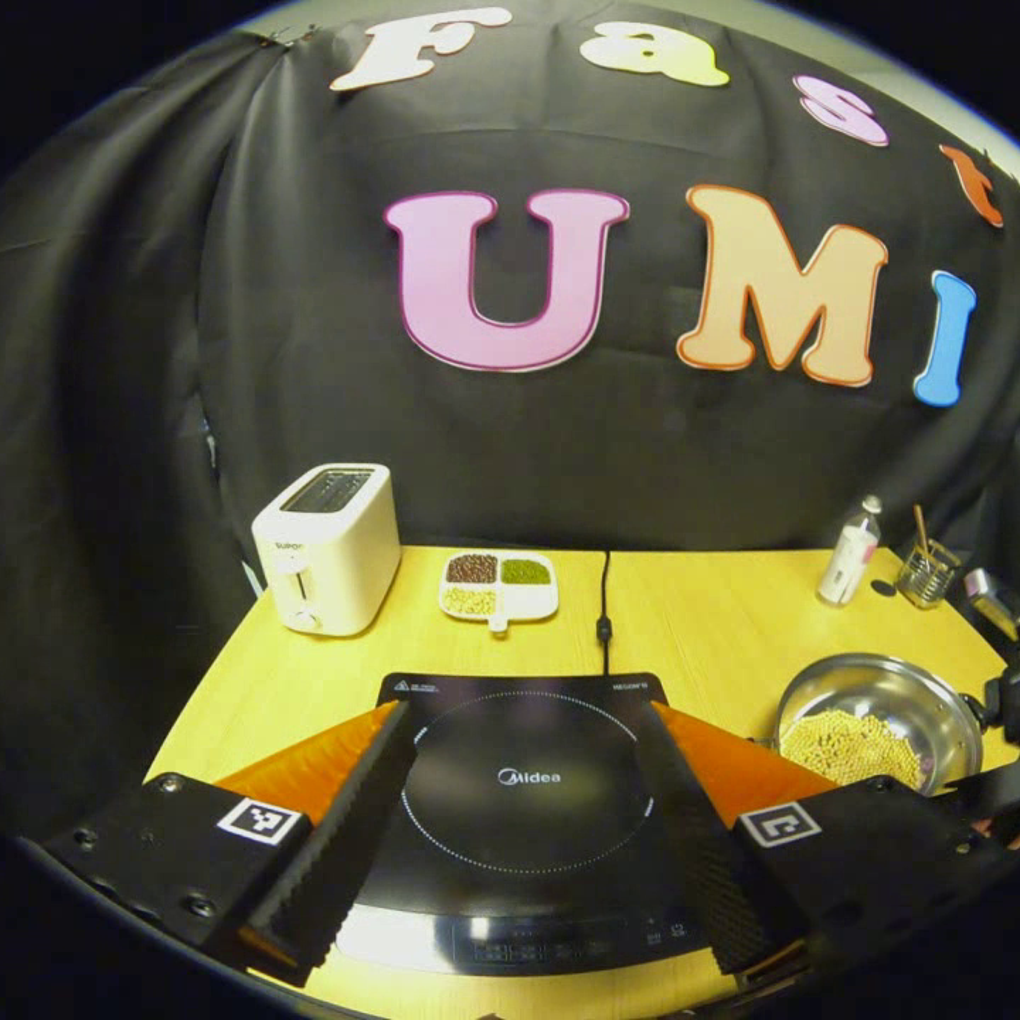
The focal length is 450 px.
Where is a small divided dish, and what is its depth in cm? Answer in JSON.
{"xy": [499, 582], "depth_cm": 61.5}
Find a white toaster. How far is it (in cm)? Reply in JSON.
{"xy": [322, 529], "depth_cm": 44.8}
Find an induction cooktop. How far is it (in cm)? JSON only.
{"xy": [510, 862], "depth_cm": 22.6}
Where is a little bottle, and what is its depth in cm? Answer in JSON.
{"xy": [857, 543], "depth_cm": 51.9}
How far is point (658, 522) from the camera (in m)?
0.689
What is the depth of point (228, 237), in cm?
44.9
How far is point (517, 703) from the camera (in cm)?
37.6
